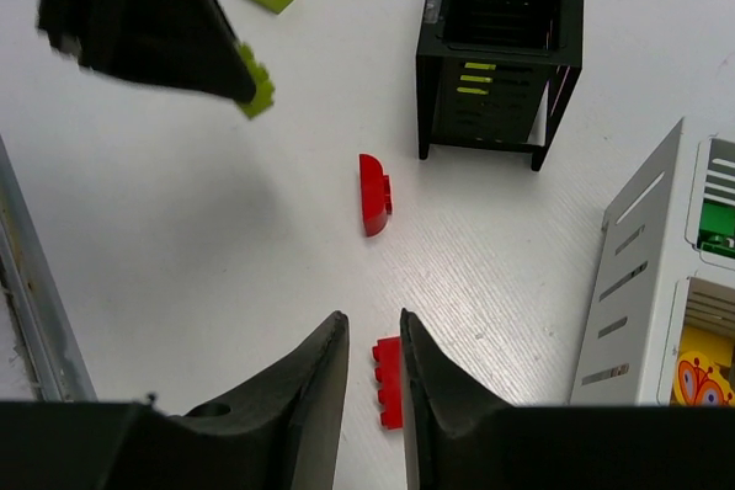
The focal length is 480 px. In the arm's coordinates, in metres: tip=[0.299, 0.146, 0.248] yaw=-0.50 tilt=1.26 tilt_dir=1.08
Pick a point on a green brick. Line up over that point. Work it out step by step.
Green brick: at (720, 224)
Going straight down, the gripper lands at: (396, 399)
Offset right in the image ≈ 0.216 m
Offset up in the image ≈ 0.105 m
Image right, in the arm's axes = (cos(yaw), sin(yaw)) = (cos(-0.50), sin(-0.50)) = (0.878, -0.479)
Image up, in the arm's axes = (-sin(yaw), cos(yaw)) = (0.479, 0.878)
Move = offset right * image right + offset up * image up = 0.216 * (0.878, -0.479) + 0.105 * (0.479, 0.878) = (0.240, -0.011) m
Target = tip + move = (0.299, 0.146) + (0.240, -0.011) = (0.539, 0.135) m
Distance to move = sqrt(0.240^2 + (-0.011)^2) = 0.240 m
Lined up already (within 0.02 m)? 0.240 >= 0.02, so no
